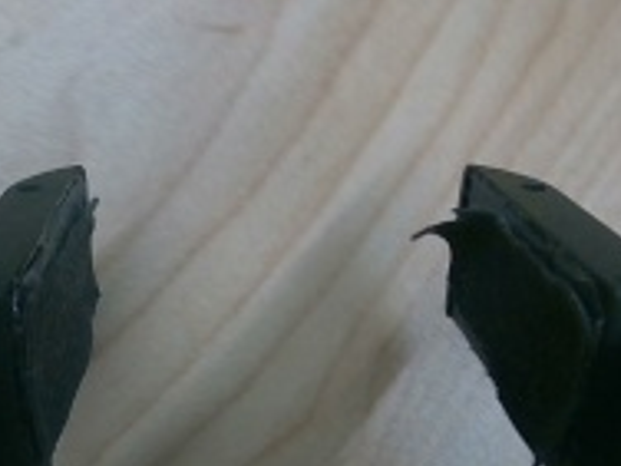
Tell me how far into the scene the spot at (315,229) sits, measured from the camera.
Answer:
0.119 m.
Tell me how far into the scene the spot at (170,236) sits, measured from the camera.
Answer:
0.113 m.
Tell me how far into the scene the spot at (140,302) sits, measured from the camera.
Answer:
0.109 m.
